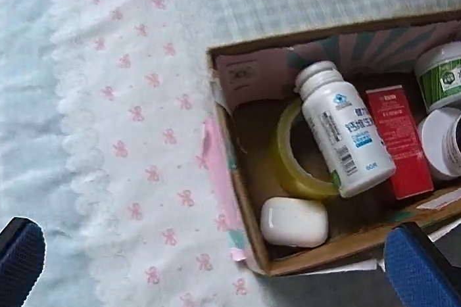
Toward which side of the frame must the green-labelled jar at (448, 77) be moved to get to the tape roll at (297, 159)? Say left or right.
left
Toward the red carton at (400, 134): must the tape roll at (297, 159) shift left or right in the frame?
right
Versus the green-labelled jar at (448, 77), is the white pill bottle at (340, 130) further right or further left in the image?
left
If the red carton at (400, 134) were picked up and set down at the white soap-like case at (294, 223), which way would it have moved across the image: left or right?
left
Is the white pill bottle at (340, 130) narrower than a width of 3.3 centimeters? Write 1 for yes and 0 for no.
0
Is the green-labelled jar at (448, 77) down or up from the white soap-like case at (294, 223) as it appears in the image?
up
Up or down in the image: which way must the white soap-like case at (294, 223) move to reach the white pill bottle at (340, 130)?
up
